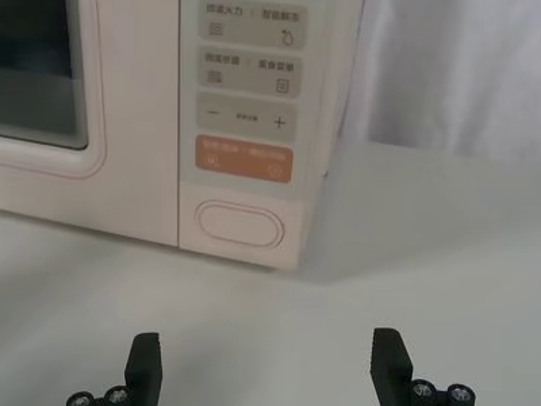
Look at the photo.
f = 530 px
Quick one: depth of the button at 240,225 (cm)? Estimated at 33.7 cm.
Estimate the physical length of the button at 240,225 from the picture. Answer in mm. I make the button at 240,225 about 57 mm.
